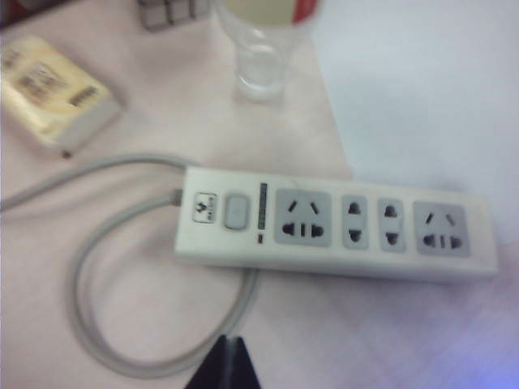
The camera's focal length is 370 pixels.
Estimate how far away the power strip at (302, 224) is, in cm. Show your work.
True span: about 19.5 cm
Edge pixels: (180, 213), (495, 243)
Span in pixels = sqrt((495 - 180)^2 + (243 - 213)^2) = 316 px
Depth = focal length * true span / span in pixels = 370 * 19.5 / 316 = 22.8 cm
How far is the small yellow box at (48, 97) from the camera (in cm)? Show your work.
True span: about 5.6 cm
Edge pixels: (24, 129), (74, 63)
Span in pixels = sqrt((74 - 24)^2 + (129 - 63)^2) = 83 px
Depth = focal length * true span / span in pixels = 370 * 5.6 / 83 = 25.0 cm
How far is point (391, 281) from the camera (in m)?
0.254
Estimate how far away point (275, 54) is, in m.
0.235
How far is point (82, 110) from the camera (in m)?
0.244
